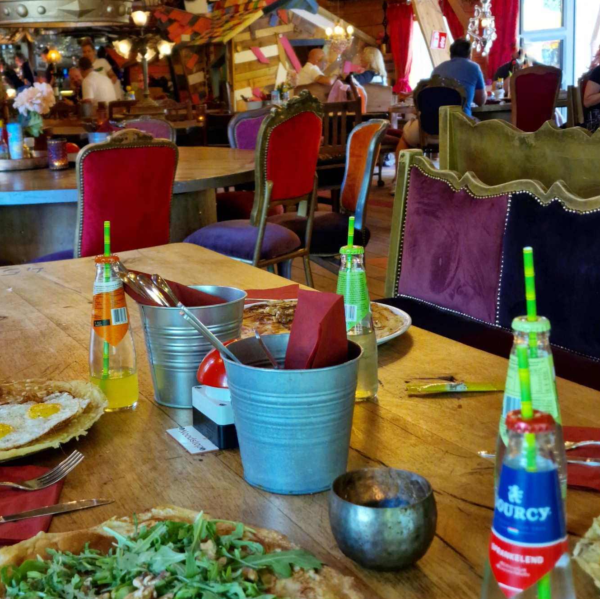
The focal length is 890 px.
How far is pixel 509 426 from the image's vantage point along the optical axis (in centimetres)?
63

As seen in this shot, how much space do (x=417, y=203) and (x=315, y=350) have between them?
1.87 meters

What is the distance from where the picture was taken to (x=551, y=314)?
2.30m

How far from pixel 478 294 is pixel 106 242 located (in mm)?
1444

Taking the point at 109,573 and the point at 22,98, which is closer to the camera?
the point at 109,573

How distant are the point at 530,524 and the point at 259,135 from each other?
306 cm

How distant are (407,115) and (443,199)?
8569 millimetres

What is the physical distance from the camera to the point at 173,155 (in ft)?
10.8

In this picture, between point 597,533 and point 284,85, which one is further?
point 284,85

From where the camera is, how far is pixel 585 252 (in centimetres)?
219

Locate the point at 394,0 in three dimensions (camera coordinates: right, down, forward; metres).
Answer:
(1.39, -4.41, 12.91)

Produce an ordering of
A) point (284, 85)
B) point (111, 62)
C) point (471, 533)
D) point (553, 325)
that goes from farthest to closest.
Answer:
point (111, 62)
point (284, 85)
point (553, 325)
point (471, 533)

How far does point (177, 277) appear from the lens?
208cm

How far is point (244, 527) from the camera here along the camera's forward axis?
85cm

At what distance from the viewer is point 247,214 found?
4899mm

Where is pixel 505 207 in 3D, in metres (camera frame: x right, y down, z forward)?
(0.55, -0.25, 2.42)

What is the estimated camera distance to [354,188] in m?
4.27

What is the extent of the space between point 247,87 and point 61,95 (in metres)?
3.20

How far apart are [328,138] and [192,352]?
17.9 ft

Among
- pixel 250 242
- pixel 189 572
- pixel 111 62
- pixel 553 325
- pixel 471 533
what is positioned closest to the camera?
pixel 189 572

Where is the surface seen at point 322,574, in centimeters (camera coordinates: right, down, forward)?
(2, 23, 78)

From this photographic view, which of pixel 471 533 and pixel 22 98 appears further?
pixel 22 98

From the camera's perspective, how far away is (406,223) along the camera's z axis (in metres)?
2.81
